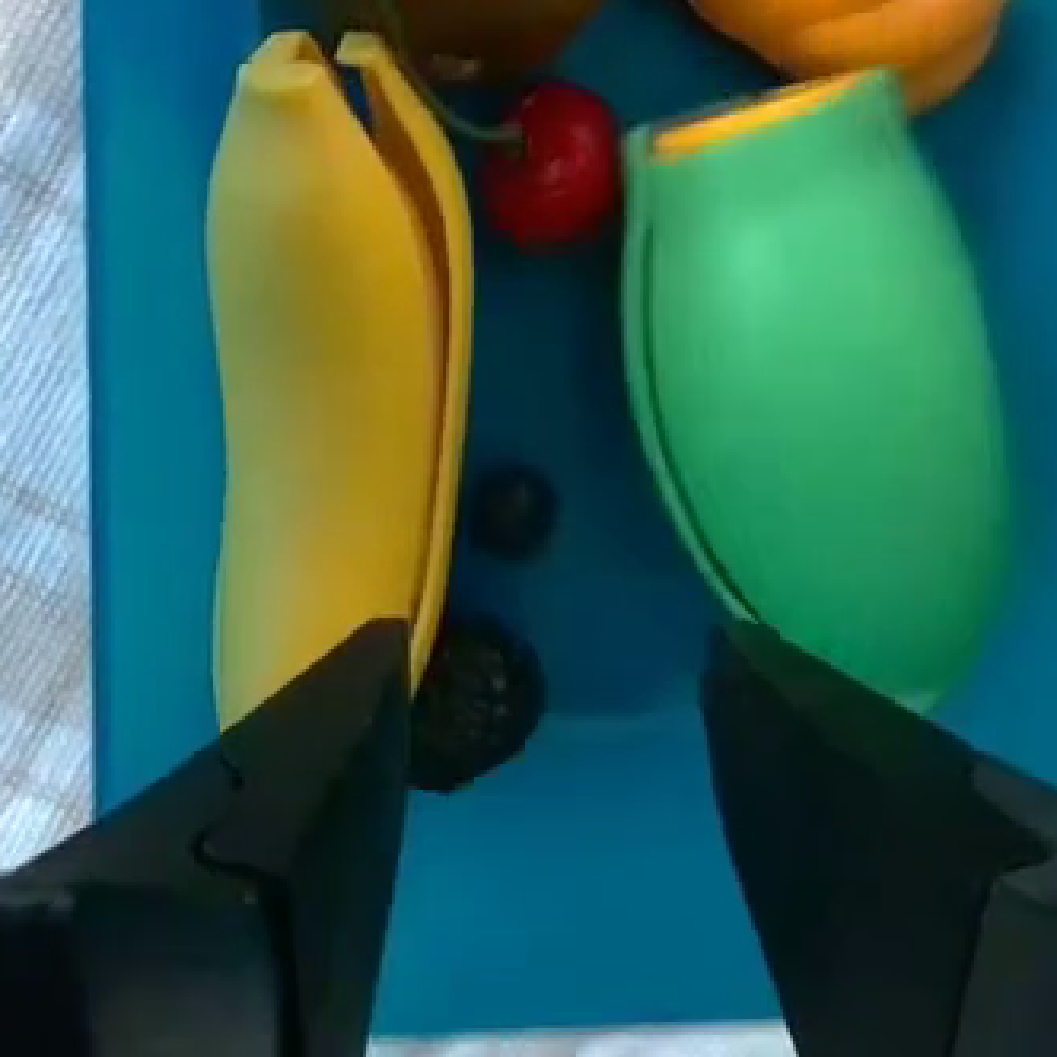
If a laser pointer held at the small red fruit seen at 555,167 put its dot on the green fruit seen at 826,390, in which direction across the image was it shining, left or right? right
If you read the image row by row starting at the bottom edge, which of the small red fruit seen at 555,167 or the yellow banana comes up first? the yellow banana
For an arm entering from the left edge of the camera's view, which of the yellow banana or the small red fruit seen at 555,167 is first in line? the yellow banana
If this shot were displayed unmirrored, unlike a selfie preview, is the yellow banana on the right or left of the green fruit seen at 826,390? left
